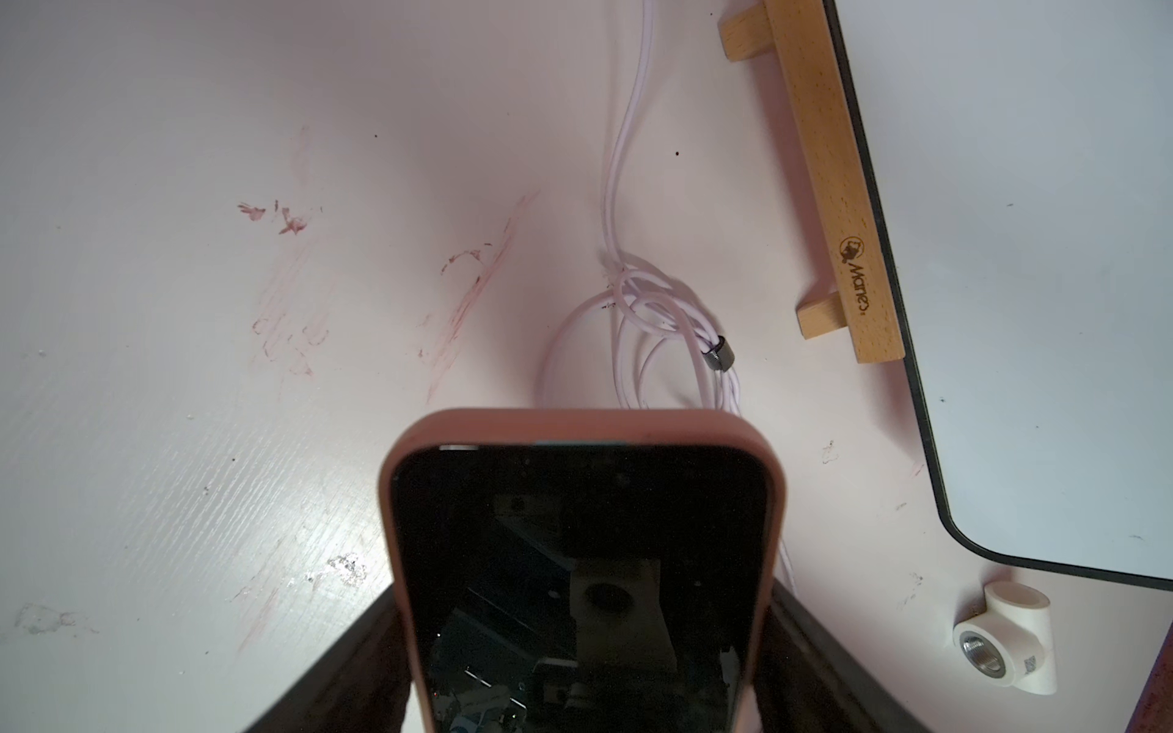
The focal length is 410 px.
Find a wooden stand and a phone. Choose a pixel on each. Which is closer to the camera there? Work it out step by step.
Wooden stand: pixel (788, 26), depth ≈ 18.8 cm
Phone: pixel (584, 530), depth ≈ 7.7 cm
Depths: 7.7 < 18.8
Closer to the camera: phone
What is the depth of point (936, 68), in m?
0.172
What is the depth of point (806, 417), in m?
0.268
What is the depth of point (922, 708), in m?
0.319
